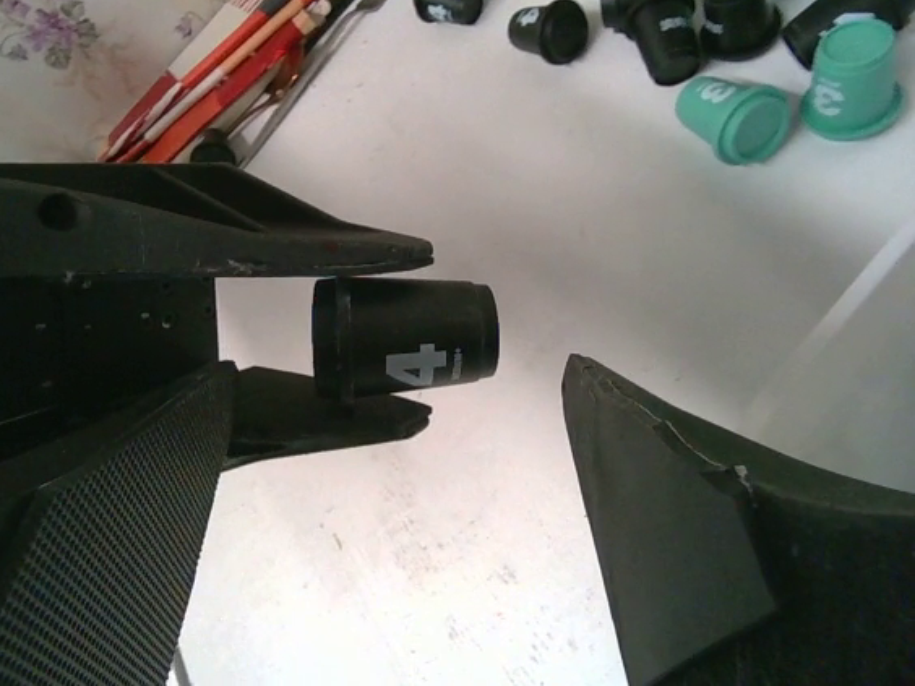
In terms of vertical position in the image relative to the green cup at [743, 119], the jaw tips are further down.
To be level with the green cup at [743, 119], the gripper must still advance 6.0 inches.
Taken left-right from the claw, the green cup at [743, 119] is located 6.0 inches right.
